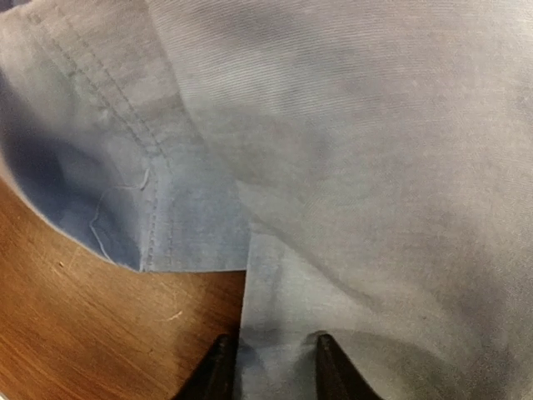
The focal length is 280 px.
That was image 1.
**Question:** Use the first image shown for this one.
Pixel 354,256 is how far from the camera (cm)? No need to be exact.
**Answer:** 9 centimetres.

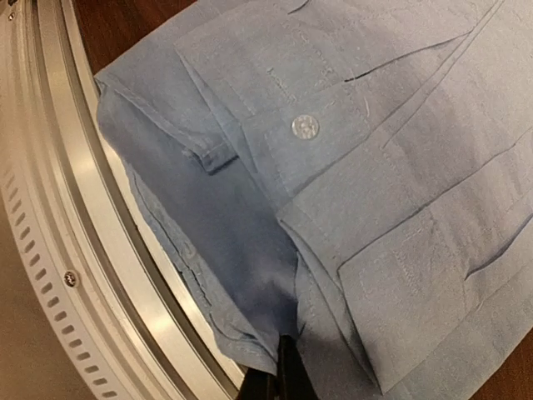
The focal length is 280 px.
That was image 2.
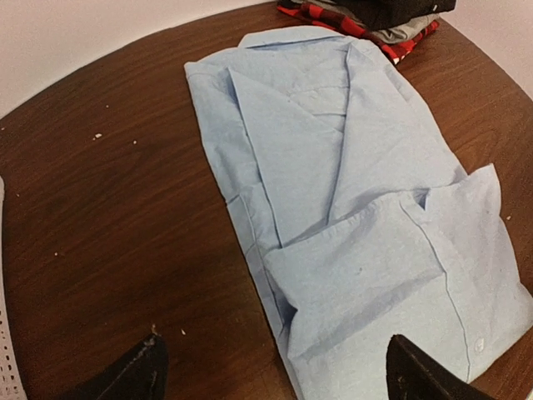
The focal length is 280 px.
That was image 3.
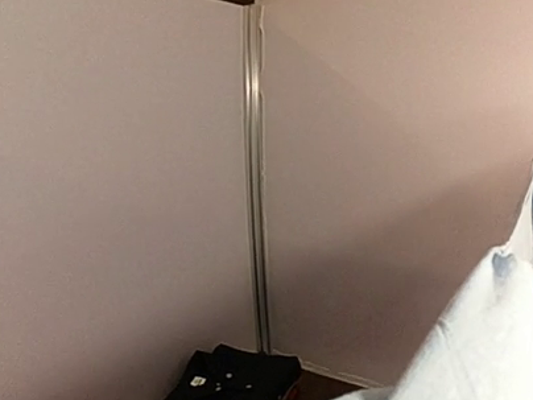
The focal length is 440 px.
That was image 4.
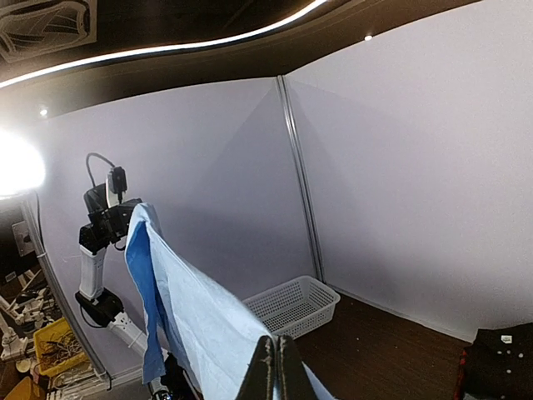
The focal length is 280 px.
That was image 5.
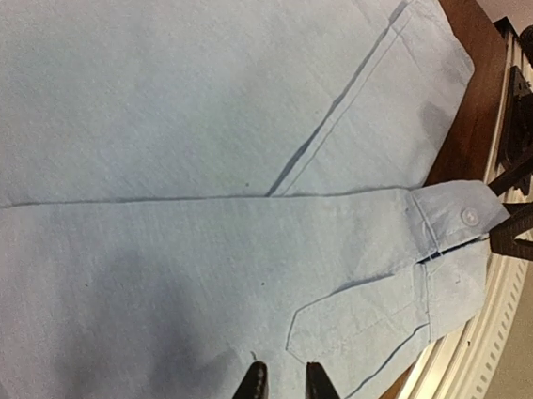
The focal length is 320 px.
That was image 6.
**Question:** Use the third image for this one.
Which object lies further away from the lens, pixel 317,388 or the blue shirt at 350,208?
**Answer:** The blue shirt at 350,208.

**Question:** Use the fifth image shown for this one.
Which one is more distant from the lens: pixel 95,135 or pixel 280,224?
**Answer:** Pixel 280,224.

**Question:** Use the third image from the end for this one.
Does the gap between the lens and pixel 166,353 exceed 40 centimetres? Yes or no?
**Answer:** Yes.

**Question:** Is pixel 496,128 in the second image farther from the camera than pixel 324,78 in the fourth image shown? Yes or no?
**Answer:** No.

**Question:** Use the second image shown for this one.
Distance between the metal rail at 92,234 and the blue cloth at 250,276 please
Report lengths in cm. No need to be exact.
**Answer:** 11 centimetres.

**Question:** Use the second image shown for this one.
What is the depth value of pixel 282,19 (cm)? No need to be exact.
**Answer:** 12 centimetres.

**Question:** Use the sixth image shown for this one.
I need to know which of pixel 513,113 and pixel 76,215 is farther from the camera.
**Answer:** Pixel 513,113.

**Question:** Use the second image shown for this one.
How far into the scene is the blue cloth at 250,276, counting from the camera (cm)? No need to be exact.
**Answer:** 11 centimetres.

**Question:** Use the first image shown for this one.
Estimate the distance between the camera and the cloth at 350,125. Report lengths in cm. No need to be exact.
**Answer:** 9 centimetres.

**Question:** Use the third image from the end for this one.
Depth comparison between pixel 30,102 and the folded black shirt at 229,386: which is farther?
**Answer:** The folded black shirt at 229,386.

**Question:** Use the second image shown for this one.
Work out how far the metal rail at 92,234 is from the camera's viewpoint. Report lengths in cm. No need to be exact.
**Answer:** 15 centimetres.

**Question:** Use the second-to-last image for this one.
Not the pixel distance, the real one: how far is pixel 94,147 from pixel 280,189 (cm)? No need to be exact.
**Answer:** 72 centimetres.

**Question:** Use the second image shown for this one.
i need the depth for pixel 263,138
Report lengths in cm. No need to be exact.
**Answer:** 12 centimetres.

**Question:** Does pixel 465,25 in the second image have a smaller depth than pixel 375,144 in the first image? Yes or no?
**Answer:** No.

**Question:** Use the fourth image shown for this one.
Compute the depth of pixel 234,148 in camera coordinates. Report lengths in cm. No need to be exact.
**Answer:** 109 centimetres.

